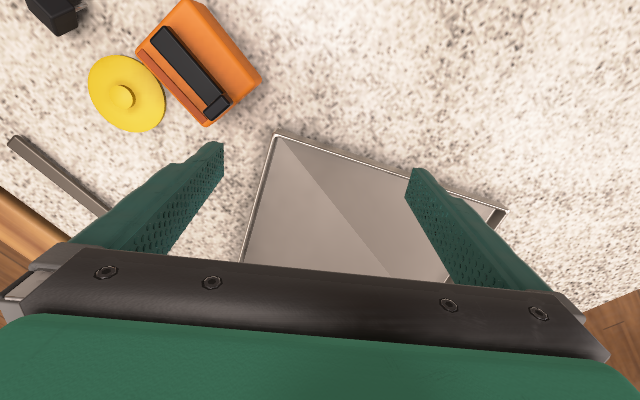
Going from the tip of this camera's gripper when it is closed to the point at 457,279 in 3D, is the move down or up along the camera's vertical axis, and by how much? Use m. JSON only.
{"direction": "down", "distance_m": 0.056}

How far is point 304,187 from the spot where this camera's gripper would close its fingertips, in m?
0.23

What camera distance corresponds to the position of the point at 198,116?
1.114 ft

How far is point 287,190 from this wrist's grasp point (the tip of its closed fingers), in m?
0.24

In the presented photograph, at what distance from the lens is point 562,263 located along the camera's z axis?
509 millimetres

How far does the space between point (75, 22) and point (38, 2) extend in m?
0.04

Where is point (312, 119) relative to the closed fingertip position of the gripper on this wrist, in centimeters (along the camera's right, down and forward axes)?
(-0.9, -8.8, 19.1)

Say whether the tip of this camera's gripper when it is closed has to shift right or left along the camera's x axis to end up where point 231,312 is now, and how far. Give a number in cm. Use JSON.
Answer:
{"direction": "left", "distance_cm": 1.8}

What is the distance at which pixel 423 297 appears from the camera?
0.250ft

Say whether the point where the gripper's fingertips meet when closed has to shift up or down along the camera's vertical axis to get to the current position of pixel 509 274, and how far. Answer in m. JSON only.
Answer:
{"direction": "down", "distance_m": 0.047}

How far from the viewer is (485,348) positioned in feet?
0.22

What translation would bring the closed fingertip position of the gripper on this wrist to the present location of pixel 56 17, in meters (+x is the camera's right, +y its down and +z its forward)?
(-0.272, -0.169, 0.102)

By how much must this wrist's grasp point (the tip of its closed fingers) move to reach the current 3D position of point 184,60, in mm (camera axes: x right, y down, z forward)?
(-135, -121, 92)

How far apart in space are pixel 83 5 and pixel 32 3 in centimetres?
4.5

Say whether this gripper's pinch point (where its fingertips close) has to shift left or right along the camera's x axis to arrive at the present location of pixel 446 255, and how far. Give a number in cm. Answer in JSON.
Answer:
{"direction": "right", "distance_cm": 6.4}

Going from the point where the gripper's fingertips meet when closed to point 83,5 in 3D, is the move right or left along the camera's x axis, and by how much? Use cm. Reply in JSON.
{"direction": "left", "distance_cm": 26.5}

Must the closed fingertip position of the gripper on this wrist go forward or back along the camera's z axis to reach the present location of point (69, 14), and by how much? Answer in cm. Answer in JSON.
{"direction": "forward", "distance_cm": 11.1}

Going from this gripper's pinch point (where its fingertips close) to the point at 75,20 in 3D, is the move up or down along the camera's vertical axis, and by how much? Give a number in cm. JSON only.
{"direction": "up", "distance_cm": 18.1}

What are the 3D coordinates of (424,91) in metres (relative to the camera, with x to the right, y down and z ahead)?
(0.134, -0.139, 0.382)

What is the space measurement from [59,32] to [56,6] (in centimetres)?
3.2
